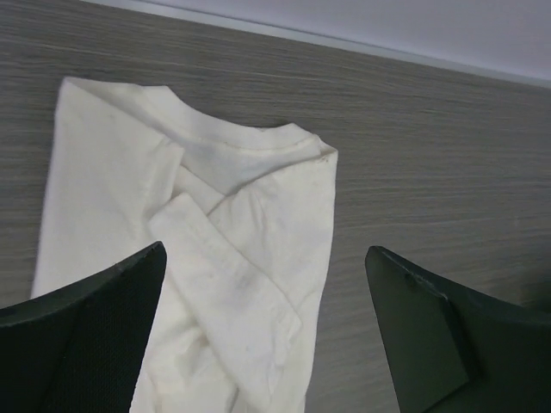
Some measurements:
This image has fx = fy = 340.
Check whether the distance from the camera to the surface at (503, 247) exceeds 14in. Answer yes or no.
Yes.
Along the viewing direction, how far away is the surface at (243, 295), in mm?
334
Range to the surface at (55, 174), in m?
0.275
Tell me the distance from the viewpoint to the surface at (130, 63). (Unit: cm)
29.7
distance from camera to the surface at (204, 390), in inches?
12.6
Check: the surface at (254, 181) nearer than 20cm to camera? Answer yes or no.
No.
